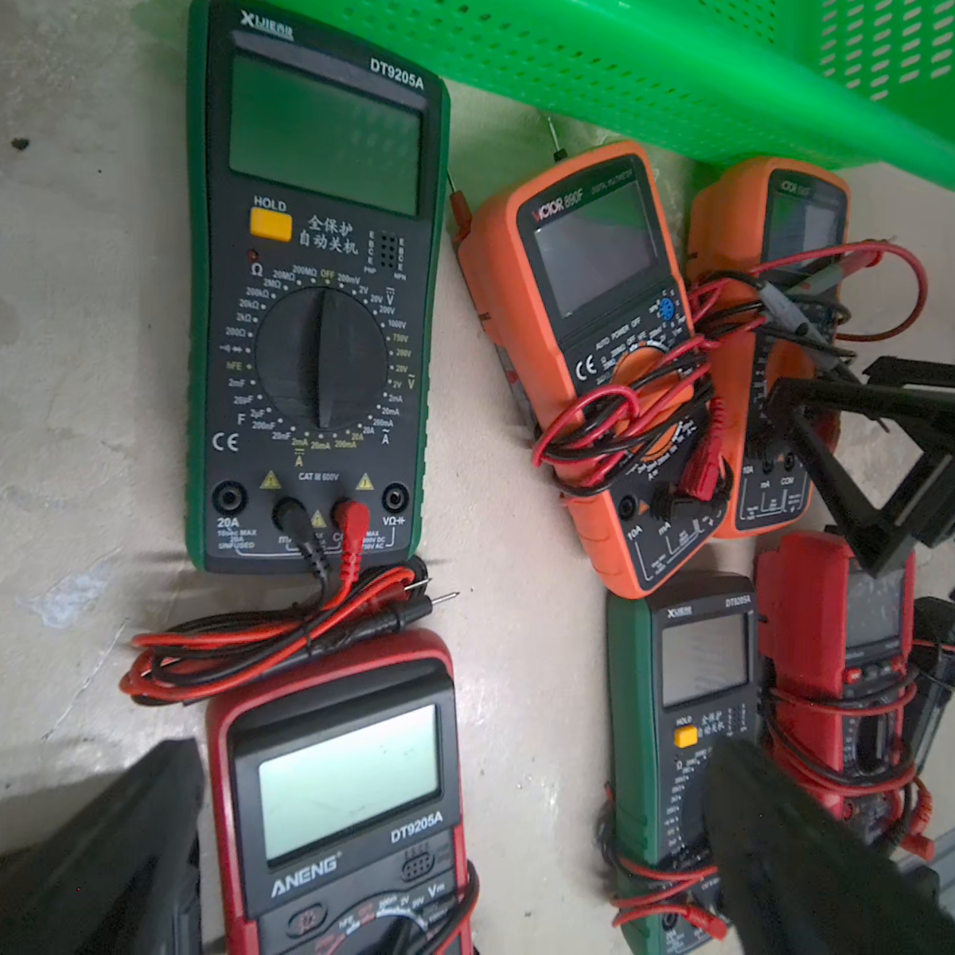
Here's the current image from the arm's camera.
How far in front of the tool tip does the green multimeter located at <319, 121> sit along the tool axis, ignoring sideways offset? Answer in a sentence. I'd say 138 mm.
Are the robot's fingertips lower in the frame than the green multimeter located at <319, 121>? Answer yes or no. Yes.
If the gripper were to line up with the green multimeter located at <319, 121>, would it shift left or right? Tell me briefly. Left, judging by the image.
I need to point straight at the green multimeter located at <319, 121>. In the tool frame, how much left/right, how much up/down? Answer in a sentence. Aligning the claw with the green multimeter located at <319, 121> in the end effector's frame takes 44 mm to the left and 102 mm up.
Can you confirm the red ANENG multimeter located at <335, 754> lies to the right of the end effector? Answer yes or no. No
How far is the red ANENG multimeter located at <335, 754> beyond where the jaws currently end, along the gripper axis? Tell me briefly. Looks like 54 mm.
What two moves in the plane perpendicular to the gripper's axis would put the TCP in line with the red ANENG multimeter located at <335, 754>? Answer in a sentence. It's 40 mm to the left and 72 mm down in the gripper's frame.
